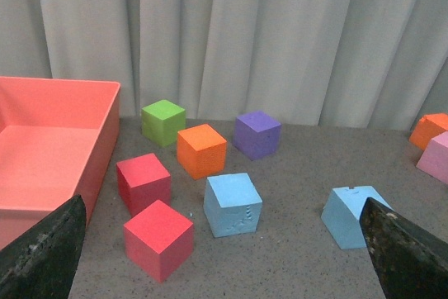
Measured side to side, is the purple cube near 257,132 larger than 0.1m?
No
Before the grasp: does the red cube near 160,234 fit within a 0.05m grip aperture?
No
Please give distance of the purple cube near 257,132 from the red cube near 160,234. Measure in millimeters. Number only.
282
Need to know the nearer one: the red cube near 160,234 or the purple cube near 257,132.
red cube
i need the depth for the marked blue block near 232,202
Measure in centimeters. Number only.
42.6
